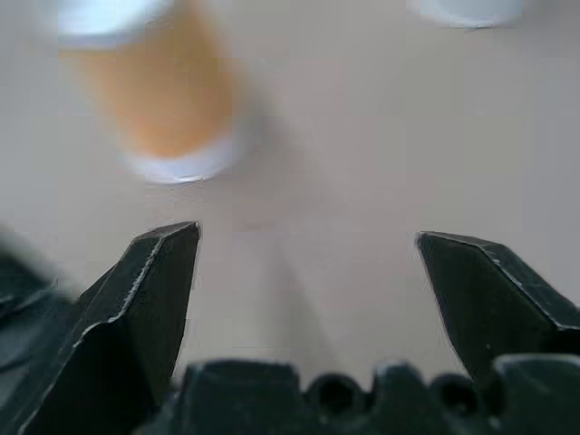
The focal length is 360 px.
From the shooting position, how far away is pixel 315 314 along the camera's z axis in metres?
0.143

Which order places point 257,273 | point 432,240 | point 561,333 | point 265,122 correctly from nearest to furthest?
point 561,333, point 432,240, point 257,273, point 265,122

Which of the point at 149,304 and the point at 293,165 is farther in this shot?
the point at 293,165

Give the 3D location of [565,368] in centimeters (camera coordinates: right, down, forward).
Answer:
(4.1, 2.2, 5.2)

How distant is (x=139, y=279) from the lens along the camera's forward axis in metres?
0.064

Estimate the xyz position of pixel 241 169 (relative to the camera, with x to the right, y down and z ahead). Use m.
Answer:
(-0.022, -0.024, 0.182)

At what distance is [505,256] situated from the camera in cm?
7.3

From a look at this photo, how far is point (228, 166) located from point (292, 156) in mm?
33

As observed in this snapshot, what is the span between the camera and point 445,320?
0.290ft

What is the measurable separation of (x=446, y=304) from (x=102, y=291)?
0.076 m

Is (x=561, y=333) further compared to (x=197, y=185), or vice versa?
(x=197, y=185)

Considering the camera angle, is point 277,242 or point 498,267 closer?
point 498,267

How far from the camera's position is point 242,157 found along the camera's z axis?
0.605 ft

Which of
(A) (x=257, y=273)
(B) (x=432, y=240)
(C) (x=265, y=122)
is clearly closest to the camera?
(B) (x=432, y=240)

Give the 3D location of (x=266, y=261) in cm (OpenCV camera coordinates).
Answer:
(-0.8, 1.9, 15.6)

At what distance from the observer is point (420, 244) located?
103mm

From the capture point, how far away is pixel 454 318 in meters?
0.084

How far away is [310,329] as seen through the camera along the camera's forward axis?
0.141 meters

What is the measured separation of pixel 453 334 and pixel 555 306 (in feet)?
0.088

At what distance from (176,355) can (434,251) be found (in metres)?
0.069

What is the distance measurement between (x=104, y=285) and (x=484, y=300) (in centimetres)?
7.4

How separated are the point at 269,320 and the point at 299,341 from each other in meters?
0.015

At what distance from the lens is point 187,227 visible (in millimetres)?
90
